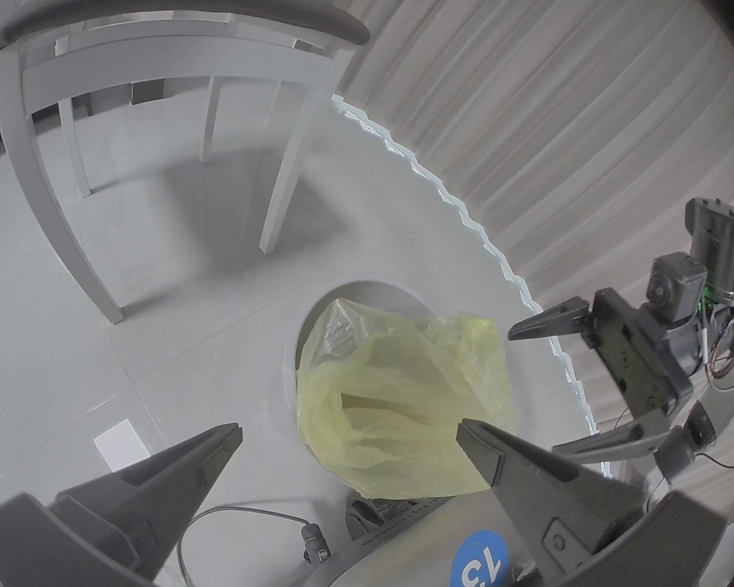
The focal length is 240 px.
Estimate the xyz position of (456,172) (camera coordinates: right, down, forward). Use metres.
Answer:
(0.508, -0.677, 1.219)

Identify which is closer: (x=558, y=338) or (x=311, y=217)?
(x=311, y=217)

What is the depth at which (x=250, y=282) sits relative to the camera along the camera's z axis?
1.462 ft

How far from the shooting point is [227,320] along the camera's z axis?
15.10 inches

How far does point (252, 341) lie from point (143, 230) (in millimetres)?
345

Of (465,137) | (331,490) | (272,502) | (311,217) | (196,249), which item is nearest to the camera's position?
(272,502)

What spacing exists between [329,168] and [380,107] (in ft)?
2.779

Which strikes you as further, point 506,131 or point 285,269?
point 506,131

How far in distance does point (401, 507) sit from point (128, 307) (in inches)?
21.10

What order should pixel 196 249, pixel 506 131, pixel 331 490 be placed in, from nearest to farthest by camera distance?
pixel 331 490 < pixel 196 249 < pixel 506 131

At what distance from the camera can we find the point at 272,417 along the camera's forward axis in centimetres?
34.3

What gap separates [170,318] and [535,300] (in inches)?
61.34

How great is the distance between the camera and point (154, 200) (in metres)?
0.406

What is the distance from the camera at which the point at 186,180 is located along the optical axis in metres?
0.476

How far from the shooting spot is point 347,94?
1.303 m

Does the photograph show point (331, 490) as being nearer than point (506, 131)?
Yes

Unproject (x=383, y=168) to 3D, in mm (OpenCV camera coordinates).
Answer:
(87, -595, 1065)

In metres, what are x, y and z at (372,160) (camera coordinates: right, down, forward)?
(0.036, -0.637, 1.060)

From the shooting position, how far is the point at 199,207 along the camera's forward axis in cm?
46.2

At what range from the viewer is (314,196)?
686 millimetres

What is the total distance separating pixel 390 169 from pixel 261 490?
4.139ft

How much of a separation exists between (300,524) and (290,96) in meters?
1.758

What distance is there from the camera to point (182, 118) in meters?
0.584
